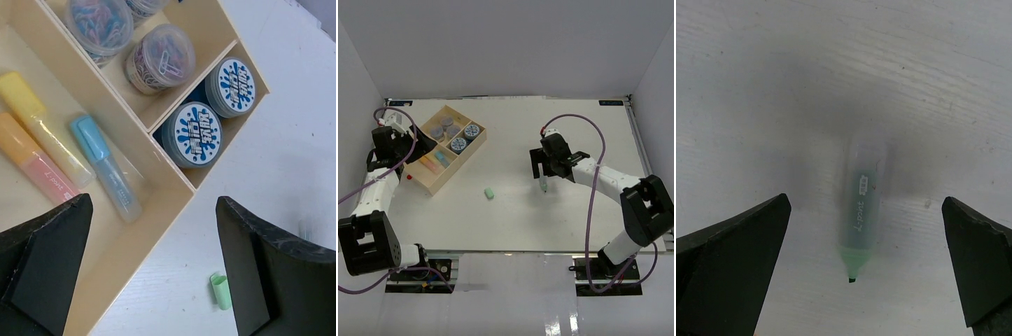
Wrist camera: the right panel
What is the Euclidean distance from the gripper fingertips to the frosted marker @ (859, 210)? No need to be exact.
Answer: The Euclidean distance from the gripper fingertips to the frosted marker @ (859, 210) is 3 cm.
